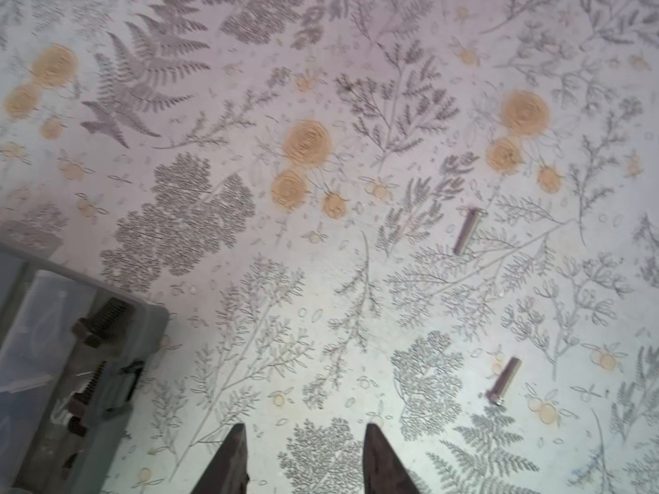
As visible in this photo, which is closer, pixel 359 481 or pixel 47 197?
pixel 359 481

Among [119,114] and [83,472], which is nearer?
[83,472]

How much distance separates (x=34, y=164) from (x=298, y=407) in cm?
28.8

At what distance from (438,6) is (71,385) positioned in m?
0.41

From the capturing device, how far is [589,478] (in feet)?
0.72

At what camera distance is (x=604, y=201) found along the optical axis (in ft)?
0.84

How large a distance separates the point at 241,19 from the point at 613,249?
1.154ft

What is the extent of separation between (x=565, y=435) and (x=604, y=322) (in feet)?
0.27

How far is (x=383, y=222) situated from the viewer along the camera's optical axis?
24.9 cm

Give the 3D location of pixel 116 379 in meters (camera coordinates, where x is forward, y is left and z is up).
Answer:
(0.177, 0.129, -0.075)

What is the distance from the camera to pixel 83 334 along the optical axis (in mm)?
203

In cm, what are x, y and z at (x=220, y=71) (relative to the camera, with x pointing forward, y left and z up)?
(27.1, 9.5, 14.2)

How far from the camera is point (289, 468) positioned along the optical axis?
21.3 centimetres

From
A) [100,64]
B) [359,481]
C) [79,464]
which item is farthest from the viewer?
[100,64]

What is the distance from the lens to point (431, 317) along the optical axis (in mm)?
236

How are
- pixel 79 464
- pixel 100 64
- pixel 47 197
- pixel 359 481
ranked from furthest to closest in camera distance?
pixel 100 64
pixel 47 197
pixel 359 481
pixel 79 464

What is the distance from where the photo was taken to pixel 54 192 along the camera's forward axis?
24.5 centimetres

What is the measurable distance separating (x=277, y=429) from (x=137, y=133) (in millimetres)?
250

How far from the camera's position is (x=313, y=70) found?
0.27 meters

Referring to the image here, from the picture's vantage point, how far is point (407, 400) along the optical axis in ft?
0.73

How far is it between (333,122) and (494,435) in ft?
0.82

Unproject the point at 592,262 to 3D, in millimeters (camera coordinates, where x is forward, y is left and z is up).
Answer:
(248, -196, -11)
